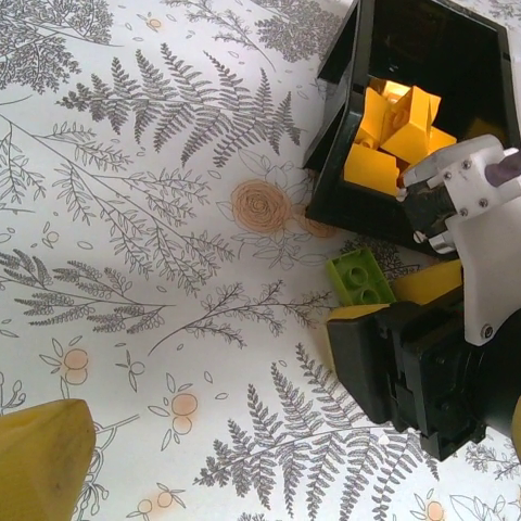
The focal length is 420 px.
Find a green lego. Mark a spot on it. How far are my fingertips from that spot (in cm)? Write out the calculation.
Where the fingertips would meet: at (302, 415), depth ≈ 9.4 cm
Green lego: at (358, 277), depth ≈ 27.2 cm
Forward = object depth − fingertip depth = 27.2 − 9.4 = 17.8 cm
Right of the fingertips ≈ 3.9 cm
Down from the fingertips ≈ -2.4 cm
Total distance = √(forward² + right² + down²) = √(17.8² + 3.9² + (-2.4)²) = 18.4 cm
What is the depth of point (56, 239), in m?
0.23
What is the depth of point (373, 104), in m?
0.29
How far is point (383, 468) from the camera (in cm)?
24.0
